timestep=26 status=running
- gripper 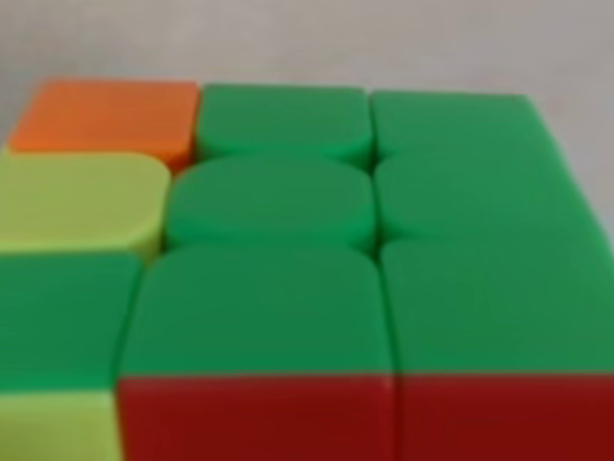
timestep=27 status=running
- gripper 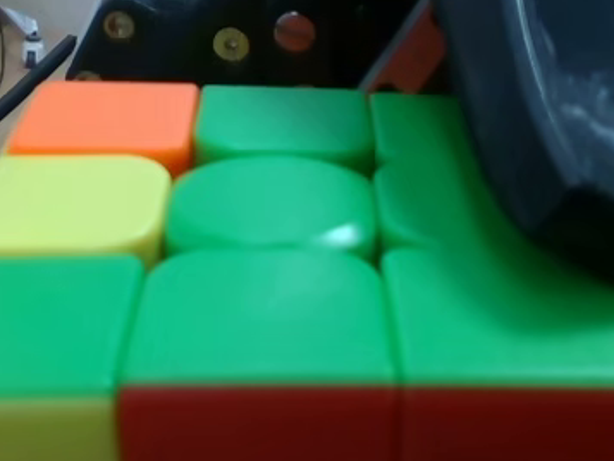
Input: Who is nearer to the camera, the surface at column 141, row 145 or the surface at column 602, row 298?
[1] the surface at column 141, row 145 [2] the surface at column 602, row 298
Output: 2
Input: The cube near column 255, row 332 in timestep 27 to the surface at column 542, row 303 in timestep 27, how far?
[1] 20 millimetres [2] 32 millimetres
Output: 1
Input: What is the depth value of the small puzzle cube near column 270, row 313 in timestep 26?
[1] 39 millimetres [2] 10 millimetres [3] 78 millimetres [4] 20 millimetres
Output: 3
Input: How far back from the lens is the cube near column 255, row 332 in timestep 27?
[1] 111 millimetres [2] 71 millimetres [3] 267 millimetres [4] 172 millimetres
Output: 2
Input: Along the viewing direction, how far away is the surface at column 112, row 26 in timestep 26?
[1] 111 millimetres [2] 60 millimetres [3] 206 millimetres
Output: 3
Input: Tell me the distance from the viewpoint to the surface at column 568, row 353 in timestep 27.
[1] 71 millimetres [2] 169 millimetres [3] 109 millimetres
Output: 1
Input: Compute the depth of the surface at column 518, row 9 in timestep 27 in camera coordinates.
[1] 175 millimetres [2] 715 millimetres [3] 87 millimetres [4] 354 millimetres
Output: 3
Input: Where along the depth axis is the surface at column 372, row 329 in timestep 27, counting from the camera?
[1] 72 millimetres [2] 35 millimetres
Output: 1
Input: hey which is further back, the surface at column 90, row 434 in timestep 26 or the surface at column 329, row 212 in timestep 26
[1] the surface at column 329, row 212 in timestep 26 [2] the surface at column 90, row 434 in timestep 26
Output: 1
